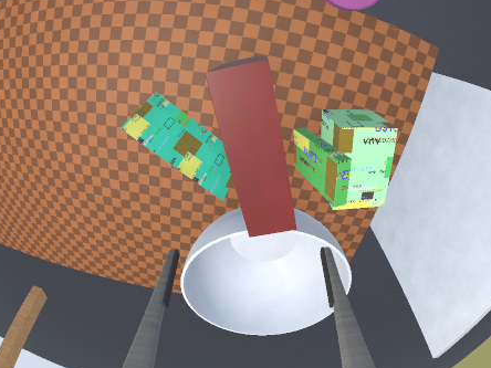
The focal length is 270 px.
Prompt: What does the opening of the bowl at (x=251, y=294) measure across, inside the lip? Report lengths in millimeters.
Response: 226 mm

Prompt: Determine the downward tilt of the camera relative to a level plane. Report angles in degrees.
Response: 61 deg

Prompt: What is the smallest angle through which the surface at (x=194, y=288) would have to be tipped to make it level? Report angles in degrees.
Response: 82 deg

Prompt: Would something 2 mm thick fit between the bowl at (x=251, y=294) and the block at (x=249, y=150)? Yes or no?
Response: yes

